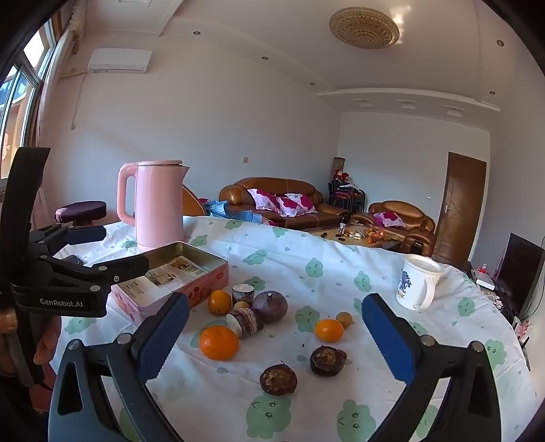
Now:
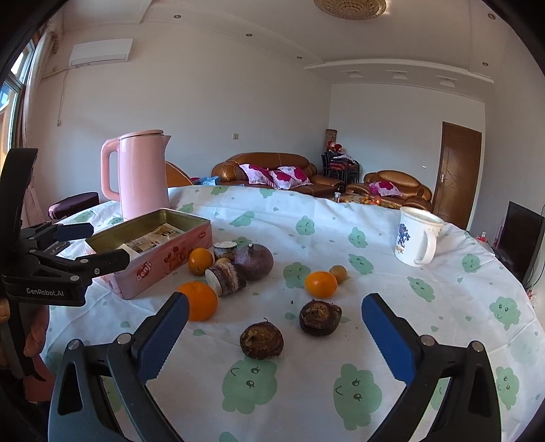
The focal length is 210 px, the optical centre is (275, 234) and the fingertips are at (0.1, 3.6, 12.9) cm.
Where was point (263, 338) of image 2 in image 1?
[281, 379]
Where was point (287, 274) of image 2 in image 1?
[299, 318]
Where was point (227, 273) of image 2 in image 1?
[248, 319]
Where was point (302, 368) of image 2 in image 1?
[312, 403]
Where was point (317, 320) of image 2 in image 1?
[326, 363]
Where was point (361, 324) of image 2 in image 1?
[361, 365]
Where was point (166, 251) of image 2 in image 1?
[187, 291]
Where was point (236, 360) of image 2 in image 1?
[256, 396]
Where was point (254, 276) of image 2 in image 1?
[270, 320]
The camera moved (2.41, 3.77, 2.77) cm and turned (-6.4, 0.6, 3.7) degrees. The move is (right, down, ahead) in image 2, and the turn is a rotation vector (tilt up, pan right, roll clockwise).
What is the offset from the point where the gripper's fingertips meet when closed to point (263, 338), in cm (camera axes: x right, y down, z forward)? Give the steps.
Same point in image 1: (281, 379)
Lens distortion: too large to triangulate
Depth ~ 16.7 cm
Right of the camera ~ -1.0 cm
Down from the camera ~ 9.2 cm
From the fingertips = (right, down, depth) - fingertips = (-1.0, 9.2, 16.7) - (0.1, 3.6, 12.9) = (-1.1, 5.6, 3.8) cm
Between the fingers? no
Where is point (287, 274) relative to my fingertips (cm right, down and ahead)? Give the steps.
Same point in image 1: (299, 318)
Lens distortion: too large to triangulate
Depth ~ 29.8 cm
Right of the camera ~ 1.8 cm
Down from the camera ~ 5.8 cm
From the fingertips = (right, down, depth) - fingertips = (1.8, 5.8, 29.8) - (0.1, 3.6, 12.9) = (1.7, 2.2, 16.9) cm
Between the fingers? no
